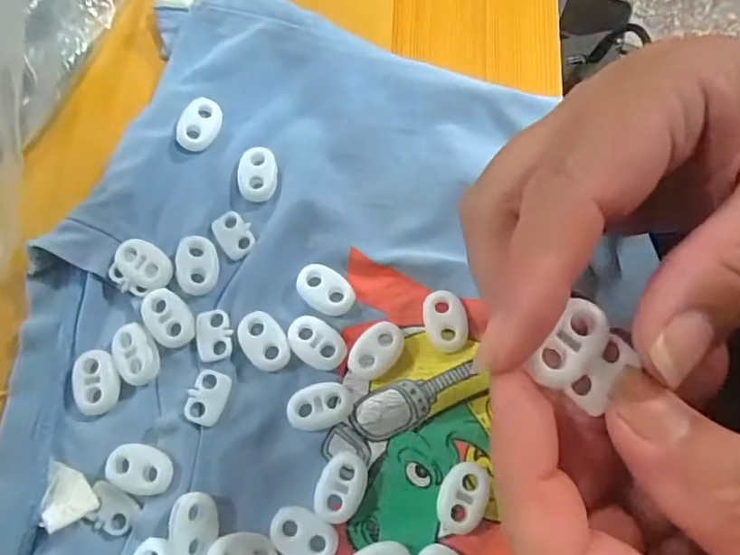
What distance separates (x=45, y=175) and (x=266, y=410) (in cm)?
13.3

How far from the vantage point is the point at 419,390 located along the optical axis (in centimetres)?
19.4

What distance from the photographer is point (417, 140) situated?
0.747 feet

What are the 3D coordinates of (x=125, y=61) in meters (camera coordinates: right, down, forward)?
(-0.107, -0.094, 0.245)

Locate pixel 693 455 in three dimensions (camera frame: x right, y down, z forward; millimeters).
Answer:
(65, 36, 113)

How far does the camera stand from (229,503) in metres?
0.186

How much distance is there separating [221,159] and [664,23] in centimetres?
92.6

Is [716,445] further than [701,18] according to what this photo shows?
No

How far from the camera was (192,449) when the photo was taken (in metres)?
0.190

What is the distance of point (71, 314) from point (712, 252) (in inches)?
7.96

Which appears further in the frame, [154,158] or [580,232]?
[154,158]

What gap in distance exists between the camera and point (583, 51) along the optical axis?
437 millimetres

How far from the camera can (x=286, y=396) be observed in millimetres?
197

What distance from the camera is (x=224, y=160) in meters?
0.228

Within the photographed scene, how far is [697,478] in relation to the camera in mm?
110

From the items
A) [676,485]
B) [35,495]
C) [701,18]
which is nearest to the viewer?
[676,485]

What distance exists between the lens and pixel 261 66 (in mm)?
231

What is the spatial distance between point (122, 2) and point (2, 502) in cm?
20.7

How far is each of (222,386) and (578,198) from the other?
0.443 feet

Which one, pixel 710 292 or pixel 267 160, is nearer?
pixel 710 292

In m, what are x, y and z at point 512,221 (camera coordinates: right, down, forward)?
(0.034, -0.014, 0.135)

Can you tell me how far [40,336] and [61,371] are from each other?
0.052 ft

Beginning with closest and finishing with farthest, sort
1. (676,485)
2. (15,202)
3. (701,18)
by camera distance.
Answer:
(676,485) → (15,202) → (701,18)
